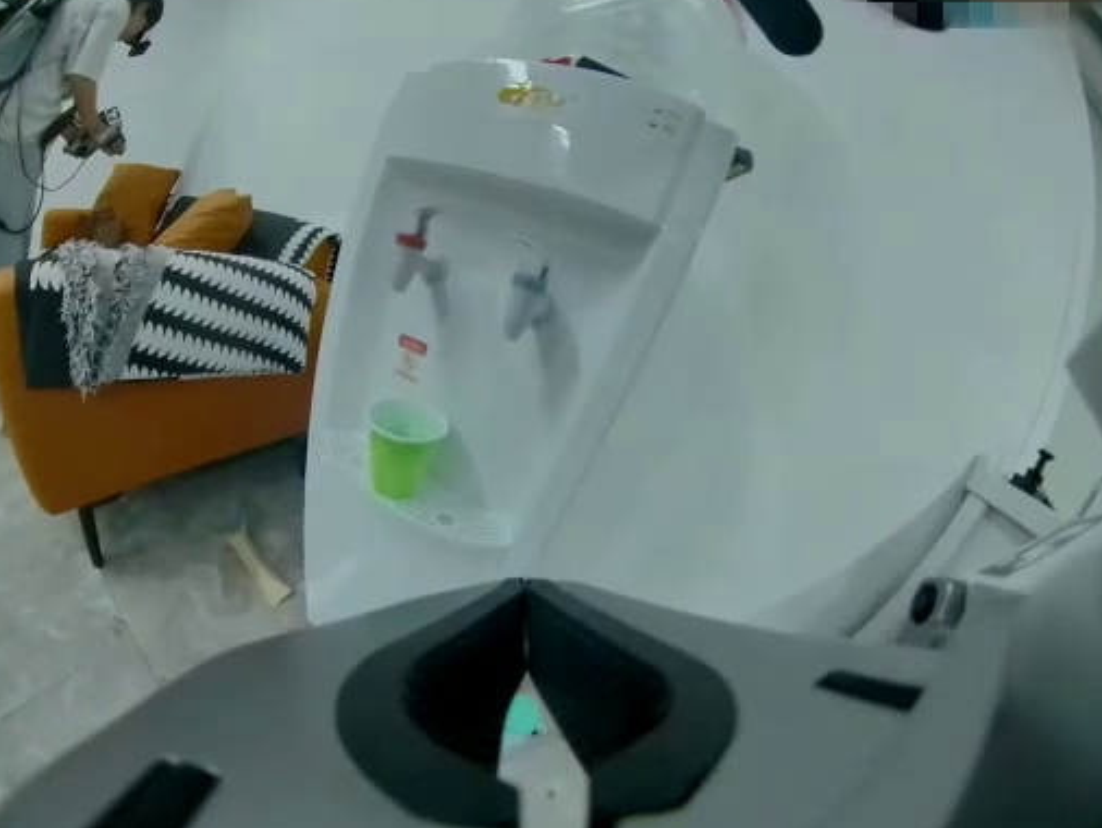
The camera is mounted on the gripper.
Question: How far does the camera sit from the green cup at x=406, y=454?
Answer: about 25.8 centimeters

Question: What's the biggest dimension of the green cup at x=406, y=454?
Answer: about 9.0 centimeters

